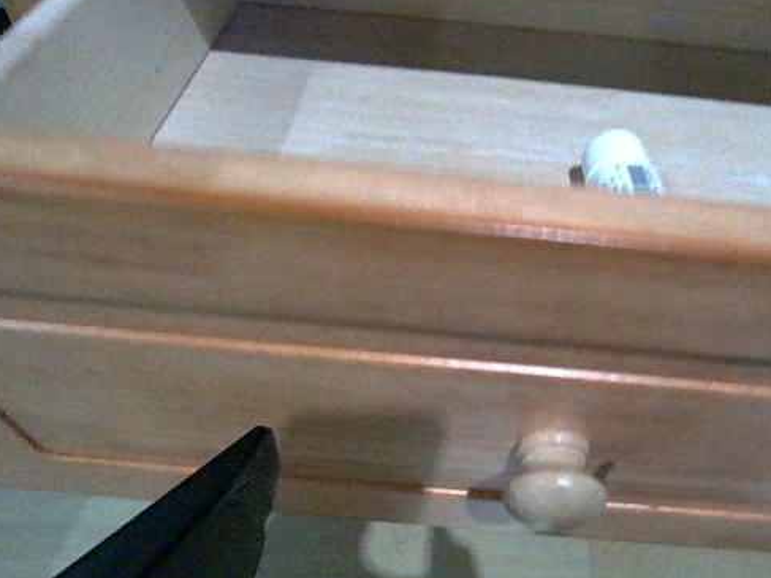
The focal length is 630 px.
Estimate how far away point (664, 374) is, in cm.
13.5
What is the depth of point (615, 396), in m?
0.14
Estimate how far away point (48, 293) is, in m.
0.12
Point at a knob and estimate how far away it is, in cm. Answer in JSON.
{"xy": [554, 480], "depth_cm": 14.6}
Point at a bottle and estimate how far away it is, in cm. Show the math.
Location: (621, 163)
Edges: (581, 161), (651, 161)
Size in the image = 651 - 581 = 70 px
Real size ≈ 2.9 cm
Distance = focal length · real size / size in the image = 630 · 2.9 / 70 = 26.1 cm
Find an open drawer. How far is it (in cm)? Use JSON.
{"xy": [439, 298], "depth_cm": 11.9}
